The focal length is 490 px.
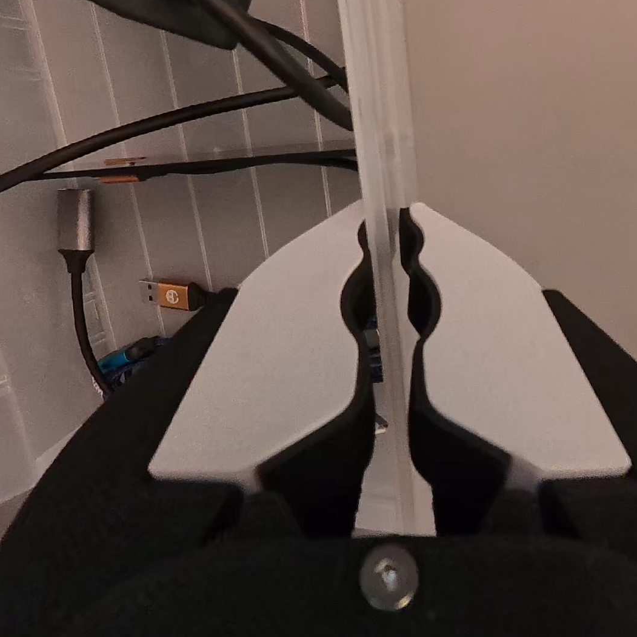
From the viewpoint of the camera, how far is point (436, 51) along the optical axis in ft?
0.564

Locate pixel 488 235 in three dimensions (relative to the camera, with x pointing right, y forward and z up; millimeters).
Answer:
(73, 193, 35)

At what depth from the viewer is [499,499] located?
62 millimetres

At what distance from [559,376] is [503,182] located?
13.0 centimetres

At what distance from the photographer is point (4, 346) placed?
25.8 cm

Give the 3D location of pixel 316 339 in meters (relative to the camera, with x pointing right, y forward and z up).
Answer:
(0.001, 0.088, -0.003)

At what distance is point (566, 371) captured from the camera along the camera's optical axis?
0.246 feet

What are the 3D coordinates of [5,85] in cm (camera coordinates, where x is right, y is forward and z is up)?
(-14.0, 23.5, 10.9)

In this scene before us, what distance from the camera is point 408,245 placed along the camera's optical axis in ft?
0.381

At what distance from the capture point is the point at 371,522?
27.7 cm

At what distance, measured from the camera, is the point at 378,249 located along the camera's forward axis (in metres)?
0.122

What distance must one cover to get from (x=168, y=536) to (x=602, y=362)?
66mm

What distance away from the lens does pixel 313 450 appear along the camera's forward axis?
72 millimetres

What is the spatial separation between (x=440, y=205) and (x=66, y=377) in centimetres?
21.4

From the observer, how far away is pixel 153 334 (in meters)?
0.285

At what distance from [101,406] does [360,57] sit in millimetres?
83
